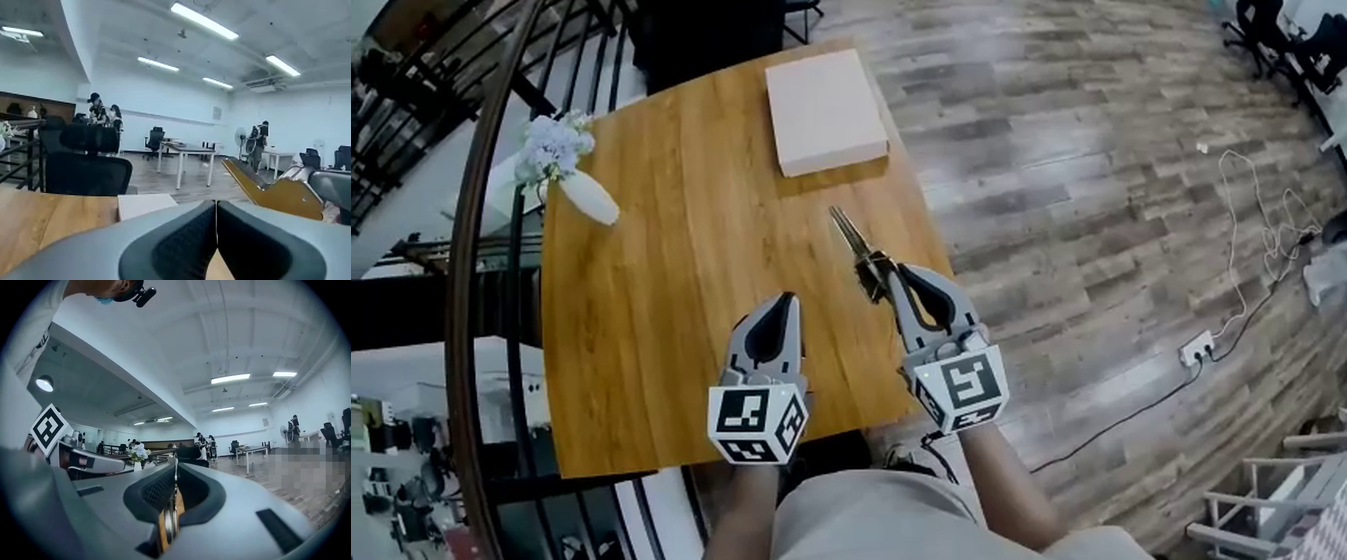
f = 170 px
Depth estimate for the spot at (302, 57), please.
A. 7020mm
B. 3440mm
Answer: B. 3440mm
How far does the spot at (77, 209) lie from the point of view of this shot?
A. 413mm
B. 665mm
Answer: B. 665mm
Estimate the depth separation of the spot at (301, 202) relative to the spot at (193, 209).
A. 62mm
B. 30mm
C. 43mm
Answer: B. 30mm
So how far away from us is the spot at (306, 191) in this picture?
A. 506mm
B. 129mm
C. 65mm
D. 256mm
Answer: B. 129mm
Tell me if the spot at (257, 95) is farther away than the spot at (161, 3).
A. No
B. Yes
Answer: B. Yes
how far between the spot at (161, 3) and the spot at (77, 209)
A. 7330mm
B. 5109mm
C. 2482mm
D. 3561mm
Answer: D. 3561mm
